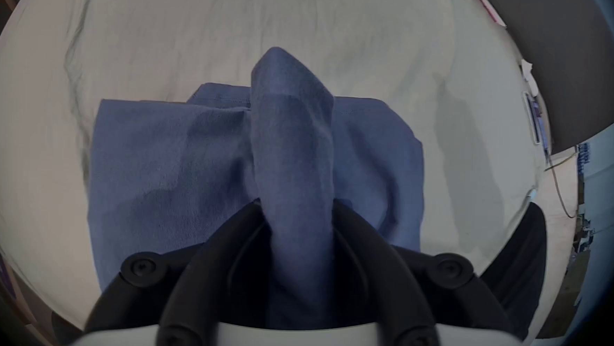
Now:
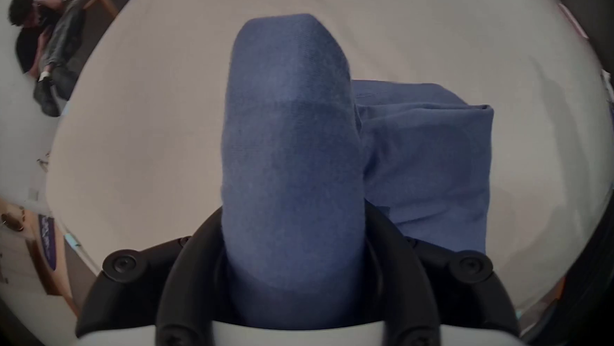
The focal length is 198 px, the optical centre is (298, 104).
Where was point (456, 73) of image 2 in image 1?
[127, 71]
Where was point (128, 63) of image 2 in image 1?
out of view
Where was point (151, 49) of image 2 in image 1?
out of view
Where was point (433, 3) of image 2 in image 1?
out of view
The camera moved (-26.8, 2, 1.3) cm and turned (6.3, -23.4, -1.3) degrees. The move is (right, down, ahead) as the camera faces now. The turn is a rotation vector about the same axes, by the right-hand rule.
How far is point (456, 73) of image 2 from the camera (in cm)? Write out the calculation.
Match in image 1: (127, 71)
Lens distortion: too large to triangulate
Estimated depth: about 17.6 cm
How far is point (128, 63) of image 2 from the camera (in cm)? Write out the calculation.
Match in image 1: out of view, so can't triangulate
Estimated depth: about 28.8 cm
